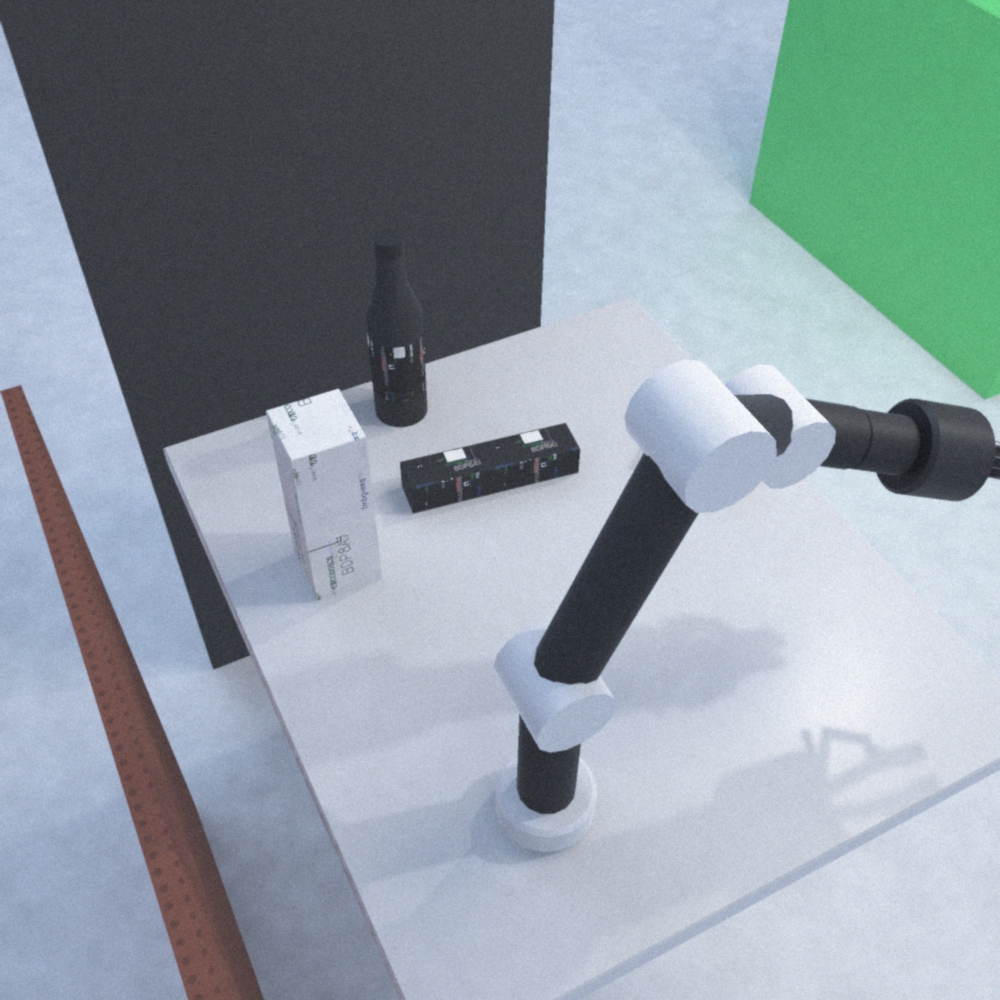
The scene depth at the box at [327, 492] is 0.976 m.
A straight line from pixel [521, 802] to the box at [327, 492] would be 0.315 m long.
The picture puts the bottle at [395, 337] at a depth of 1.147 m.
Measured point to point, pixel [10, 300] and the bottle at [395, 337] are 1.837 m apart.
Along the camera's viewing axis, pixel [446, 481] is 1.134 m out.
